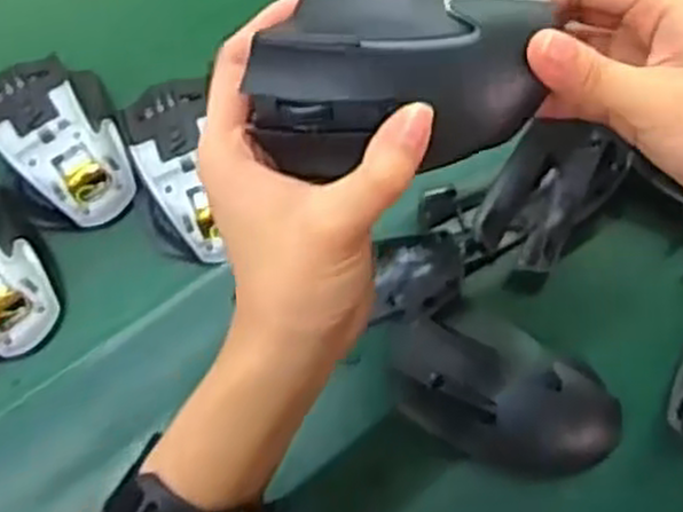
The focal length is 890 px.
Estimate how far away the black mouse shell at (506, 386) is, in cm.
46.2
